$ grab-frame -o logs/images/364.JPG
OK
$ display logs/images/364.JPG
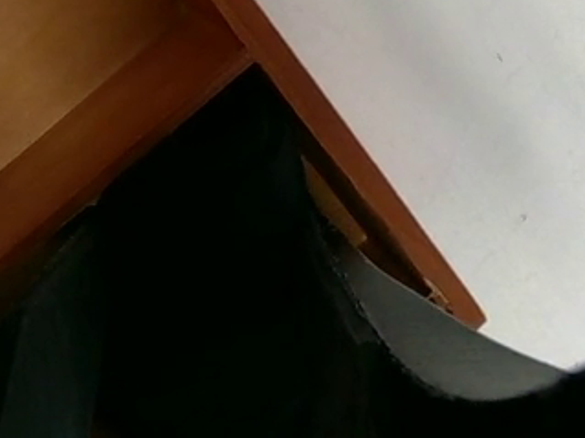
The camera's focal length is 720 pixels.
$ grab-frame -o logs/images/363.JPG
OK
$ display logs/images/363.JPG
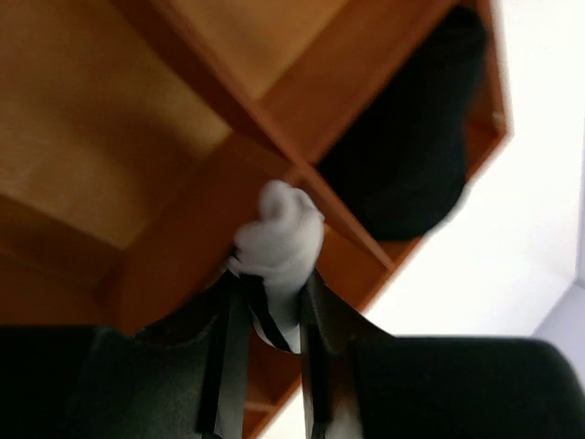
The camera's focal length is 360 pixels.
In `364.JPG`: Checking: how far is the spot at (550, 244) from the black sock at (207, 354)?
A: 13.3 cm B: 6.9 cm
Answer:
A
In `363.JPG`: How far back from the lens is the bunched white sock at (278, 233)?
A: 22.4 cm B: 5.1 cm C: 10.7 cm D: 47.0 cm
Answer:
C
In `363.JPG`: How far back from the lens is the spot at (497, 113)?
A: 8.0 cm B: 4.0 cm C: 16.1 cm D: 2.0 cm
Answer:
C
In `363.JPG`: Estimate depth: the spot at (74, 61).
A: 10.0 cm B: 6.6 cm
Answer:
A
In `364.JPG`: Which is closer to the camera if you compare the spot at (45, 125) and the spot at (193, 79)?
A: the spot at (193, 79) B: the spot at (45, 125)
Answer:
A
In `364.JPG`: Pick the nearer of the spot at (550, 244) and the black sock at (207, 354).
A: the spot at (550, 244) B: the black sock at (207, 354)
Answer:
B
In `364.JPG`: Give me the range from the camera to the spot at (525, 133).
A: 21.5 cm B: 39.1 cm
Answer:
A
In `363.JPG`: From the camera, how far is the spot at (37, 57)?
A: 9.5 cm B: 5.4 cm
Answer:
A
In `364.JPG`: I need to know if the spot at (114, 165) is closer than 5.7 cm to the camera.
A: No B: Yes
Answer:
A
